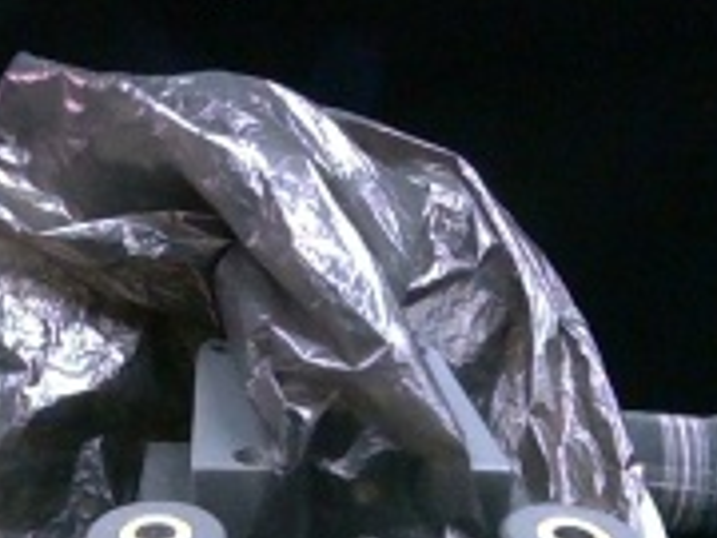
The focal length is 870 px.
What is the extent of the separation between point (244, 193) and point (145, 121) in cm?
2.5

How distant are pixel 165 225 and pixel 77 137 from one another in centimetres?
2.4

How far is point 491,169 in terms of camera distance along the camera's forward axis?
1367mm

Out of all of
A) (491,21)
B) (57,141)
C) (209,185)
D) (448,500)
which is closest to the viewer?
(448,500)

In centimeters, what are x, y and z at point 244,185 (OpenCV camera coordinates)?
(-1.4, -1.0, 10.2)

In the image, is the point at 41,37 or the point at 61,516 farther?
the point at 41,37

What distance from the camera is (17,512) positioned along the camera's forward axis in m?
0.107

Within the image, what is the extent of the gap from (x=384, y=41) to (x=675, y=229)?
0.521 meters

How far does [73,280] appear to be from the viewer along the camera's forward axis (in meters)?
0.119

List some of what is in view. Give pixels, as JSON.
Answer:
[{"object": "bag", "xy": [189, 340]}]

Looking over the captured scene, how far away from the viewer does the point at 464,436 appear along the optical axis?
0.282ft

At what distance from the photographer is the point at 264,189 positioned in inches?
3.98

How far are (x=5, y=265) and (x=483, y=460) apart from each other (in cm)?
7.3

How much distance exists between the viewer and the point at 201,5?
1.306 metres

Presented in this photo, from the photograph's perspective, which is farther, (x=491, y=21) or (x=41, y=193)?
(x=491, y=21)

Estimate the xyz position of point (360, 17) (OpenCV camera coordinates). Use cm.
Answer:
(-0.3, -36.2, 129.9)

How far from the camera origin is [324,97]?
4.404 feet

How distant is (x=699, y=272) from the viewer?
1407mm
